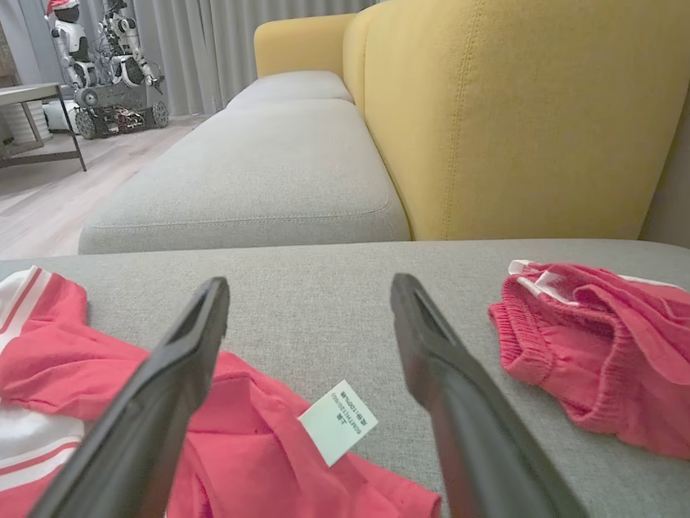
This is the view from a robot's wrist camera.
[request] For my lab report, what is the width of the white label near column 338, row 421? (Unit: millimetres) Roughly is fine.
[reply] 30 mm
